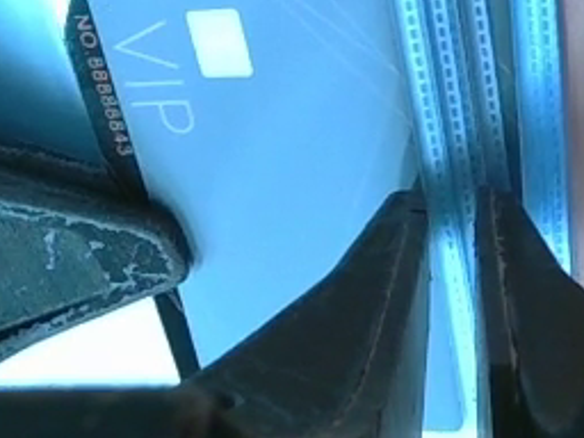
the camera and the spot at pixel (106, 249) more than 93 millimeters apart? Write 1 for yes and 0 for no.
Answer:
1
Tell me the distance from the viewpoint to the spot at pixel (201, 201). [millimetres] A rough figure will do. Number only.
Answer:
168
How far does the spot at pixel (448, 199) lie from the point of view of this shot (millimetres)? A rough figure will do. Number only.
Answer:
148
